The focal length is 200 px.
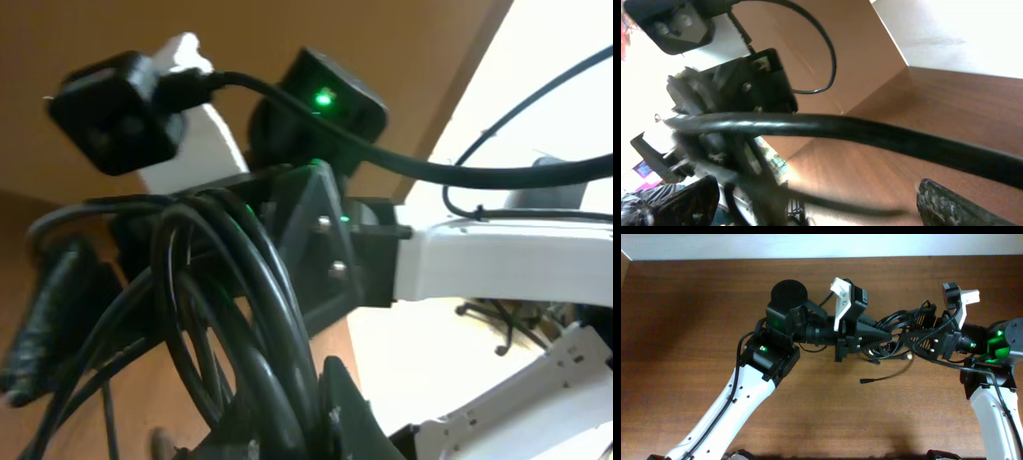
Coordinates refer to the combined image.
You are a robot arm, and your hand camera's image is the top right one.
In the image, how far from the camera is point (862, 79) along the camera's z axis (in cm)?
102.6

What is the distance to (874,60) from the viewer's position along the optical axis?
1.009 m

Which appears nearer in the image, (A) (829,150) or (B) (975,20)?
(B) (975,20)

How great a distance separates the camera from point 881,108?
2.937 ft

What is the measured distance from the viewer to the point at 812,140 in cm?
108.1

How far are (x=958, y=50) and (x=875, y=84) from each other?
414mm

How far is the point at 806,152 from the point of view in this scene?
101.6cm

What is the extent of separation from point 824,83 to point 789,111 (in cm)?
81.3

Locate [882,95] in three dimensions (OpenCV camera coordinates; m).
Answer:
(0.300, -0.084, 0.982)

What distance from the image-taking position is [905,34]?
884mm

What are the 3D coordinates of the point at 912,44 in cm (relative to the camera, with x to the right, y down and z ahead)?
(40.5, -29.8, 89.4)

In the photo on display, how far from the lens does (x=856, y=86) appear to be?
40.54 inches

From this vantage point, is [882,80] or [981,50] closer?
[981,50]

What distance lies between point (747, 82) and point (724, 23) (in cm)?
5.5

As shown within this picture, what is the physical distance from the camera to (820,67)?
96.8 centimetres

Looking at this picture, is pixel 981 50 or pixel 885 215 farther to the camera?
pixel 981 50

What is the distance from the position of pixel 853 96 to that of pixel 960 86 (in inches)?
18.48

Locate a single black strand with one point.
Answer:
[885, 138]
